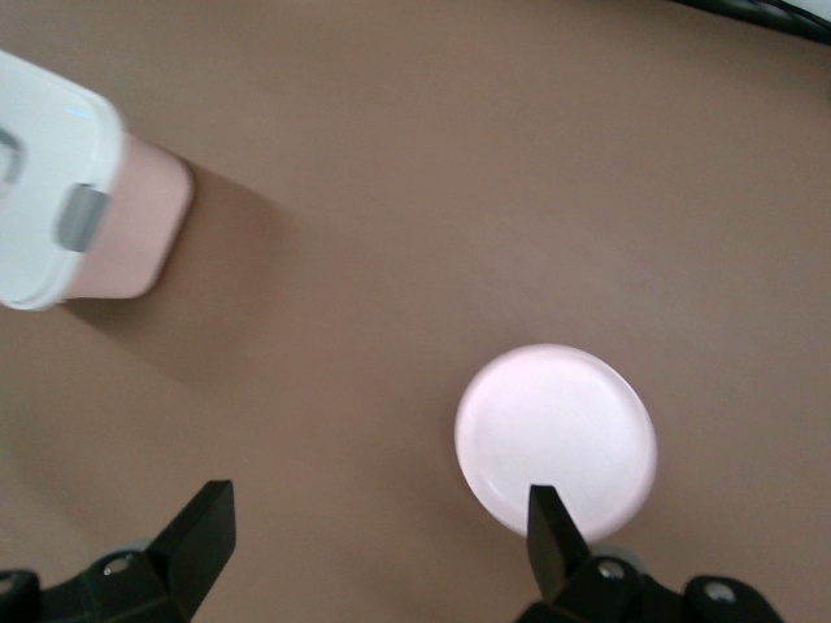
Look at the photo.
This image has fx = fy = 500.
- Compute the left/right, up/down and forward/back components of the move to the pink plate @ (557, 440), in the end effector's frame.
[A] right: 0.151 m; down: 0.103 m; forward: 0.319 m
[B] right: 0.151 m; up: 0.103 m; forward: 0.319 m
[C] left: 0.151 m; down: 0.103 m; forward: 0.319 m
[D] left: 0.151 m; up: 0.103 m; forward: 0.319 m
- [A]
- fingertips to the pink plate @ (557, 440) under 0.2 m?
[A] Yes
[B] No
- [B]
